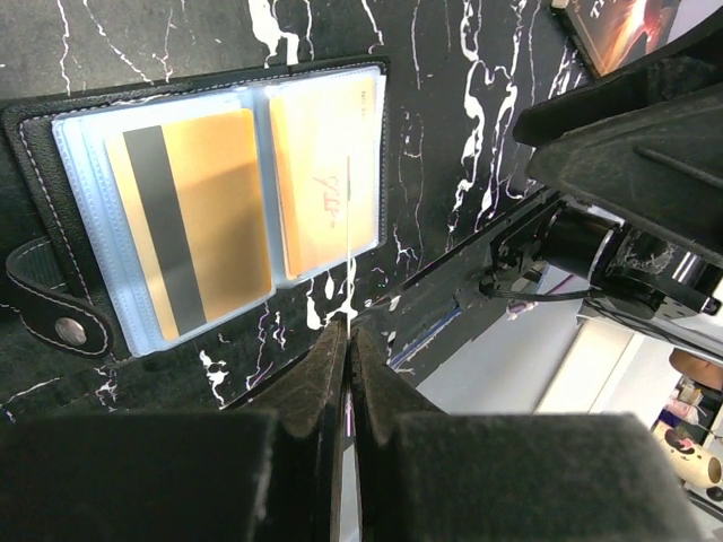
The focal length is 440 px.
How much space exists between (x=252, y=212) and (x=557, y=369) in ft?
2.566

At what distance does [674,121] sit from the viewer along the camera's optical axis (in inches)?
5.84

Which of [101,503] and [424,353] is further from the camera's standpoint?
[424,353]

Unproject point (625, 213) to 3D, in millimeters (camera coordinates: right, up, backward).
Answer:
(100, 22, -161)

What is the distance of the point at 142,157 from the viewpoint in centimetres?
14.7

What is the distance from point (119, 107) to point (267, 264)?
0.088 metres

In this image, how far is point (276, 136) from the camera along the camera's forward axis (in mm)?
178

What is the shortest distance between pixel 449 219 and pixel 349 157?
5.28 inches

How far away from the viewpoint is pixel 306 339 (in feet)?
0.870

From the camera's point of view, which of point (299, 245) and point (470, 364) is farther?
point (470, 364)

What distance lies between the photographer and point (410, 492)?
0.031 meters

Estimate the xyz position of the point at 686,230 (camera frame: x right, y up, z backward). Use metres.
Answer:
(0.120, 0.016, -0.157)

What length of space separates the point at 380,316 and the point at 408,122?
132mm

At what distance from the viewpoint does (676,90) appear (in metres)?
0.180

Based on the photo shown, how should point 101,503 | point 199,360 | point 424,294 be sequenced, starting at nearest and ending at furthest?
1. point 101,503
2. point 199,360
3. point 424,294

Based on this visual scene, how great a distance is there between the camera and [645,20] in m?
0.399

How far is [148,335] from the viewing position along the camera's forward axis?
177 mm
